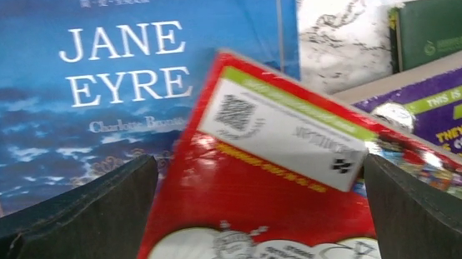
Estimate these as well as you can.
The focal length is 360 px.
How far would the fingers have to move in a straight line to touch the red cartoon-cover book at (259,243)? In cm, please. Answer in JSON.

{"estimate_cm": 3.6}

